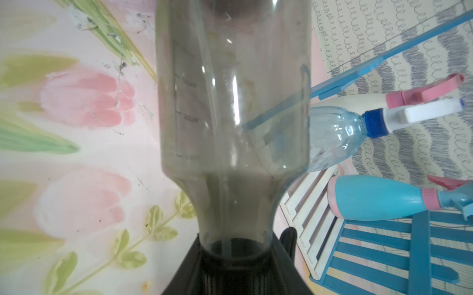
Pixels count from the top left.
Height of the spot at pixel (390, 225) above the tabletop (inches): 3
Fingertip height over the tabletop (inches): 5
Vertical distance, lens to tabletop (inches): 8
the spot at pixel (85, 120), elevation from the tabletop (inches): 0
